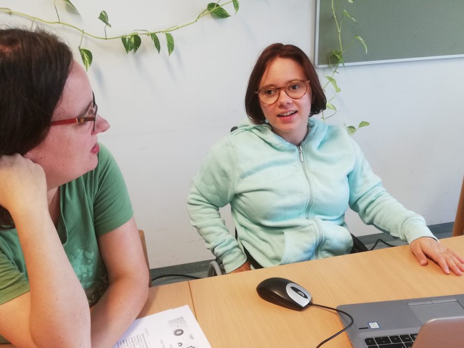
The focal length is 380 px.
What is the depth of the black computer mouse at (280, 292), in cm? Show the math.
Edge pixels: (258, 284), (311, 303)
Actual size ≈ 13.7 cm
Size in pixels = √((311 - 258)² + (303 - 284)²) = 56 px
Distance from the camera = focal length · actual size / size in pixels = 380 · 13.7 / 56 = 93.0 cm
